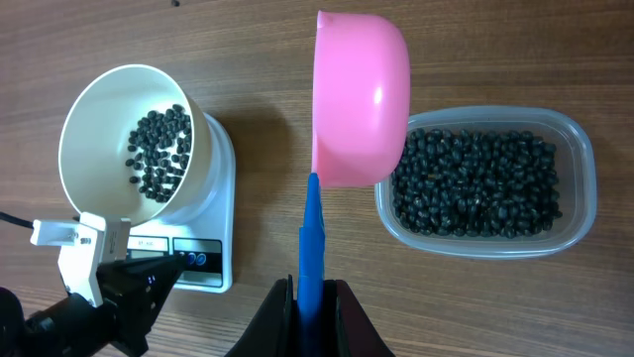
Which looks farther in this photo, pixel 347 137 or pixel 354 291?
pixel 354 291

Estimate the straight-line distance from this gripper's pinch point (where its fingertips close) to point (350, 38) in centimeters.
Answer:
8.5

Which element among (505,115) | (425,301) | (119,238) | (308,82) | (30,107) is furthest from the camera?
(30,107)

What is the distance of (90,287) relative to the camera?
0.264m

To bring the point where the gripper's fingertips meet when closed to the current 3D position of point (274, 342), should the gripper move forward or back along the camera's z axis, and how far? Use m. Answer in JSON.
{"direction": "back", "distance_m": 0.034}

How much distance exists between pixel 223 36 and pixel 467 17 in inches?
11.73

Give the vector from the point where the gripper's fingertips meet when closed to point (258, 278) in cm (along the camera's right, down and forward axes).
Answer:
(-6.5, 8.2, 28.1)

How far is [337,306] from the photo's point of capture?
0.075 metres

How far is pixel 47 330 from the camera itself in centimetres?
24.6

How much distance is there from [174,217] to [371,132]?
0.318m

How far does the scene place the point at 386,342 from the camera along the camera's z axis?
0.331m

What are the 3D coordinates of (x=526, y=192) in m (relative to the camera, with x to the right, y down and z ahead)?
(0.185, 0.013, 0.277)

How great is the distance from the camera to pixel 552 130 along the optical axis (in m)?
0.256

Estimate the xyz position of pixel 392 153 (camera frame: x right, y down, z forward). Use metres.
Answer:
(0.028, -0.009, 0.115)

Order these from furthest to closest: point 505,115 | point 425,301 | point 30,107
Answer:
point 30,107 > point 425,301 > point 505,115

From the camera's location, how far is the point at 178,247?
38.3 cm

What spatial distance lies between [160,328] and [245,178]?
0.218m

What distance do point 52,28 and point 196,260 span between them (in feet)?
1.527

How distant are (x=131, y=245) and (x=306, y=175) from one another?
0.240 m

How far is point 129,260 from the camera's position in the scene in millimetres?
322

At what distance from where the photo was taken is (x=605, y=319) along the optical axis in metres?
0.285

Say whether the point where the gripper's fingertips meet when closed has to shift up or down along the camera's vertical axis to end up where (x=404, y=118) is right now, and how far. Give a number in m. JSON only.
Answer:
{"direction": "up", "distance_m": 0.056}

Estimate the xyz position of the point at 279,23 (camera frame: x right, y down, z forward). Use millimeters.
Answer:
(-43, -196, 405)

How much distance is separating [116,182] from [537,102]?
468mm

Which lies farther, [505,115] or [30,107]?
[30,107]

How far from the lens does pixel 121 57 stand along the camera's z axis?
47.0cm

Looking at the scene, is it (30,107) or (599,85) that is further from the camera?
(30,107)
